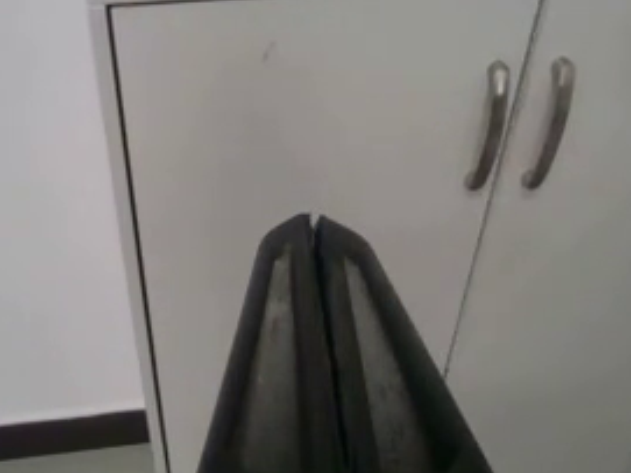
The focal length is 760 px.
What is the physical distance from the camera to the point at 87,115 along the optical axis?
0.676m

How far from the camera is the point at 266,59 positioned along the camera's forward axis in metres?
0.398

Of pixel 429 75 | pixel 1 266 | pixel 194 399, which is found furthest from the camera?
pixel 1 266

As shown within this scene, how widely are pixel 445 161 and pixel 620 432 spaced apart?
1.343 ft

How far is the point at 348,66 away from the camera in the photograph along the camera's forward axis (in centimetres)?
41.3

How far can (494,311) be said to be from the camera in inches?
22.77

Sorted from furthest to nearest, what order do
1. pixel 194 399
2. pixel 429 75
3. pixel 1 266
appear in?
pixel 1 266 > pixel 194 399 > pixel 429 75

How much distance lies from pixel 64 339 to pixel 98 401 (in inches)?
4.74

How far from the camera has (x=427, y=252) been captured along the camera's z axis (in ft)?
1.703

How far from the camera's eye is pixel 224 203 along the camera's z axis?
0.447 m

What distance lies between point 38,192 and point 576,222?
481mm

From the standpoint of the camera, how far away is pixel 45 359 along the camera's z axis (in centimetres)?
85.5

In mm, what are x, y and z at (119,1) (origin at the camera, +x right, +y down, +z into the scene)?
(-92, -110, 357)

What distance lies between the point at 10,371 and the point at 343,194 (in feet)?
1.855

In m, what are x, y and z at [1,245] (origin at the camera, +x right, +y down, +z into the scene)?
(-0.318, 0.010, 0.747)

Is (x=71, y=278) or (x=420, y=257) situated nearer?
(x=420, y=257)

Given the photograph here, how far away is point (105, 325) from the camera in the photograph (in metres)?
0.844

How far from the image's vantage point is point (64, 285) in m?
0.794

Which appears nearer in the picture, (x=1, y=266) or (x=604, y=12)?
(x=604, y=12)

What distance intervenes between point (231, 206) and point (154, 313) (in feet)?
0.303

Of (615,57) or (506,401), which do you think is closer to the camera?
(615,57)

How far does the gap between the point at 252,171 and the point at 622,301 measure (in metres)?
0.335

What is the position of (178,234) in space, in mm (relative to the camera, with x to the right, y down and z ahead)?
(-83, -1, 451)
